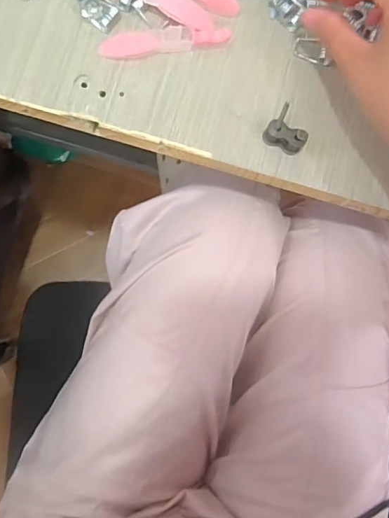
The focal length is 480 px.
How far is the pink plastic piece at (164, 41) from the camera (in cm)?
28.6
